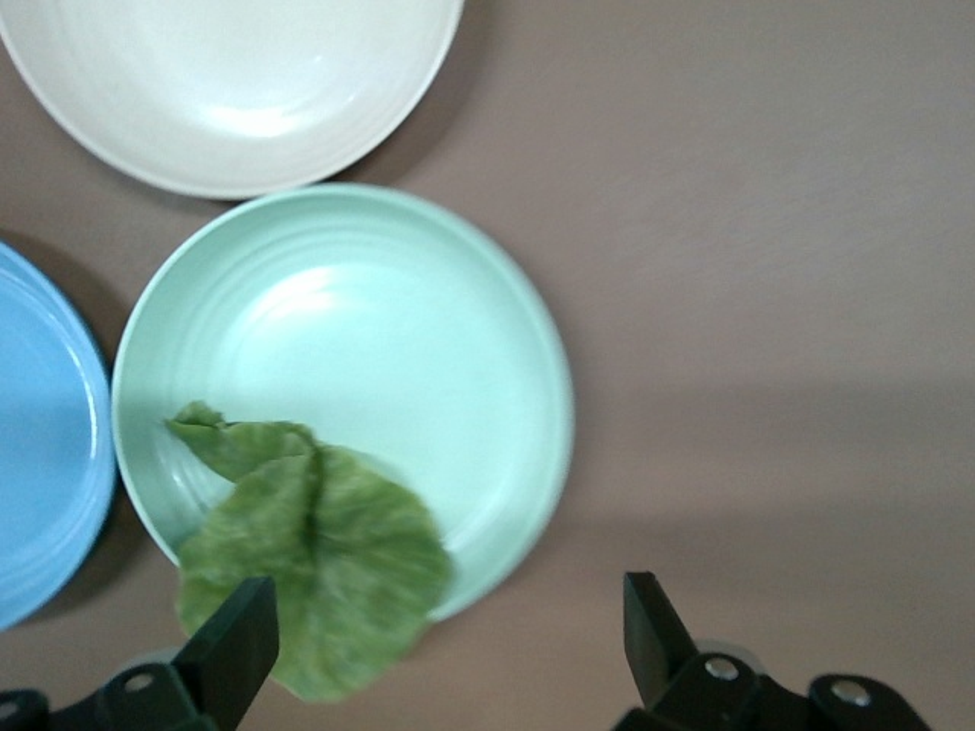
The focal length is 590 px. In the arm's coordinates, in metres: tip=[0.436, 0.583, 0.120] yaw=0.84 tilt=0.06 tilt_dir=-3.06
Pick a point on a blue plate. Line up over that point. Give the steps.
Blue plate: pixel (40, 457)
Where the gripper would land: (475, 477)
Gap right in the image: about -0.209 m
Gap up in the image: about 0.010 m
Image right, in the arm's axes = (cos(yaw), sin(yaw)) = (cos(0.84), sin(0.84)) = (0.667, 0.745)
Image up, in the arm's axes = (-sin(yaw), cos(yaw)) = (-0.745, 0.667)
Move = gap right * image right + gap up * image up = -0.209 * (0.667, 0.745) + 0.010 * (-0.745, 0.667) = (-0.147, -0.149) m
Target = tip + move = (0.436, 0.583) + (-0.147, -0.149) = (0.289, 0.434) m
Distance to move = sqrt((-0.147)^2 + (-0.149)^2) = 0.209 m
Lined up before the move (within 0.02 m)? 0.209 >= 0.02, so no
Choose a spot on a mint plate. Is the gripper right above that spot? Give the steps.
Mint plate: pixel (428, 351)
Where the gripper would land: (475, 477)
Gap right in the image: about -0.021 m
Gap up in the image: about 0.059 m
Image right, in the arm's axes = (cos(yaw), sin(yaw)) = (cos(0.84), sin(0.84)) = (0.667, 0.745)
Image up, in the arm's axes = (-sin(yaw), cos(yaw)) = (-0.745, 0.667)
Move = gap right * image right + gap up * image up = -0.021 * (0.667, 0.745) + 0.059 * (-0.745, 0.667) = (-0.058, 0.024) m
Target = tip + move = (0.436, 0.583) + (-0.058, 0.024) = (0.378, 0.607) m
Distance to move = sqrt((-0.058)^2 + 0.024^2) = 0.063 m
Lined up (within 0.02 m)? 0.063 >= 0.02, so no
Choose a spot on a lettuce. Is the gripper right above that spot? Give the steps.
Lettuce: pixel (314, 556)
Where the gripper would land: (475, 477)
Gap right in the image: about -0.076 m
Gap up in the image: about -0.036 m
Image right, in the arm's axes = (cos(yaw), sin(yaw)) = (cos(0.84), sin(0.84)) = (0.667, 0.745)
Image up, in the arm's axes = (-sin(yaw), cos(yaw)) = (-0.745, 0.667)
Move = gap right * image right + gap up * image up = -0.076 * (0.667, 0.745) + (-0.036) * (-0.745, 0.667) = (-0.024, -0.081) m
Target = tip + move = (0.436, 0.583) + (-0.024, -0.081) = (0.412, 0.502) m
Distance to move = sqrt((-0.024)^2 + (-0.081)^2) = 0.084 m
Lined up (within 0.02 m)? 0.084 >= 0.02, so no
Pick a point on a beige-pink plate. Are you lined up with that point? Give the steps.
Beige-pink plate: pixel (229, 76)
Where the gripper would land: (475, 477)
Gap right in the image: about -0.111 m
Gap up in the image: about 0.185 m
Image right, in the arm's axes = (cos(yaw), sin(yaw)) = (cos(0.84), sin(0.84)) = (0.667, 0.745)
Image up, in the arm's axes = (-sin(yaw), cos(yaw)) = (-0.745, 0.667)
Move = gap right * image right + gap up * image up = -0.111 * (0.667, 0.745) + 0.185 * (-0.745, 0.667) = (-0.212, 0.041) m
Target = tip + move = (0.436, 0.583) + (-0.212, 0.041) = (0.224, 0.624) m
Distance to move = sqrt((-0.212)^2 + 0.041^2) = 0.216 m
Lined up (within 0.02 m)? 0.216 >= 0.02, so no
